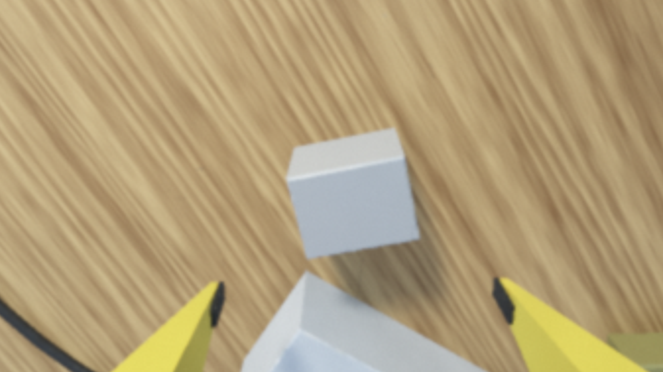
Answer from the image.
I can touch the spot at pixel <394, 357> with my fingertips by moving 0.8 inches to the right, 2.5 inches down and 1.8 inches forward.
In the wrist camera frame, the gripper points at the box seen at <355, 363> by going down.
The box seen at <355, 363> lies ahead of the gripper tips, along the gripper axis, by 1.2 inches.
